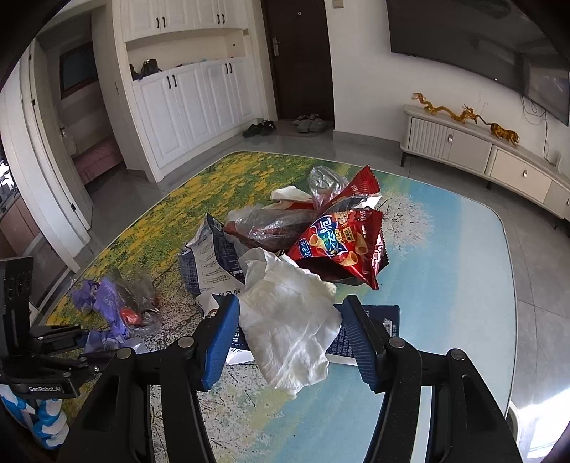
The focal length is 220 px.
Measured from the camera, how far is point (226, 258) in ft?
0.669

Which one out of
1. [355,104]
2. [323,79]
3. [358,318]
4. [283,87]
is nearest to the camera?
[358,318]

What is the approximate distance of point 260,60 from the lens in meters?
1.883

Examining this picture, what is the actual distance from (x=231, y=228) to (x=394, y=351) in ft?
0.585

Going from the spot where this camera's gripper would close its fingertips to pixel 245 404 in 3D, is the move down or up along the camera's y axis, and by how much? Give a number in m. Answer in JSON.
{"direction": "down", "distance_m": 0.087}

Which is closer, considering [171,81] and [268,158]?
[268,158]

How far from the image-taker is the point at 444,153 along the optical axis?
42.54 inches

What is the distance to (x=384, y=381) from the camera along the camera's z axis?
60mm

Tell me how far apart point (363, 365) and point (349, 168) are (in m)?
0.347

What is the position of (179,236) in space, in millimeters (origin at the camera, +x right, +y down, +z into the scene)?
(-158, -9, 286)

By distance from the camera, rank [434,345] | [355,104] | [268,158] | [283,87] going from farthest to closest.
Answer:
[283,87] → [355,104] → [268,158] → [434,345]

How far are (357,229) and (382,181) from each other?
208 millimetres

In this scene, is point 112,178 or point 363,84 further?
point 112,178

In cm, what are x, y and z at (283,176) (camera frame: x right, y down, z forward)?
(-1.2, -11.3, 36.6)

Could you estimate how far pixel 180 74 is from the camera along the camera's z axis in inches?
52.35

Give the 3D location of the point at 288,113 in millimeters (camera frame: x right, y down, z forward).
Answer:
(-21, -1622, 2415)

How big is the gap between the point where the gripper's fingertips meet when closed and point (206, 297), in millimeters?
80

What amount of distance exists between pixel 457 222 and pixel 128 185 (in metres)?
2.568

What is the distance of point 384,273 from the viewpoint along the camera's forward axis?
0.205 metres

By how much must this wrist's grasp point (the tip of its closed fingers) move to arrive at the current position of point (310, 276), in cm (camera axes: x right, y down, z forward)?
(1.1, -1.6, 0.1)

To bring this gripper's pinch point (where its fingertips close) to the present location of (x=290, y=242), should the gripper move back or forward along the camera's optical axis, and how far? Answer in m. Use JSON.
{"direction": "forward", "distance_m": 0.056}

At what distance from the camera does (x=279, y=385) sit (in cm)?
10.7

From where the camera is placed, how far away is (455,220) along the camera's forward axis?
24.3 centimetres

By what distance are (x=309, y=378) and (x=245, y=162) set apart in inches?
16.52

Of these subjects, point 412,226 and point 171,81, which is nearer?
point 412,226

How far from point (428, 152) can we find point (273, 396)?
1537mm

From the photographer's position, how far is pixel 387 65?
1070 millimetres
